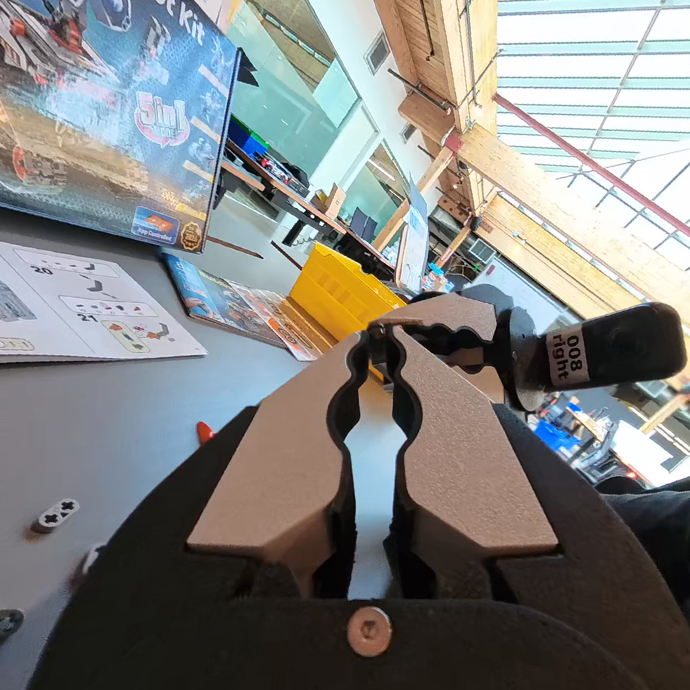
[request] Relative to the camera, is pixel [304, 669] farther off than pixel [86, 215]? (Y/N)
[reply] N.
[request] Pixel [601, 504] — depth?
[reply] Approx. 0.064 m.
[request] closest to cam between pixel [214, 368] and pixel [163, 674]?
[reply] Pixel [163, 674].
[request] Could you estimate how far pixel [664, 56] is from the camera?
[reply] Approx. 4.502 m.
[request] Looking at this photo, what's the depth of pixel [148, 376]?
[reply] Approx. 0.274 m.
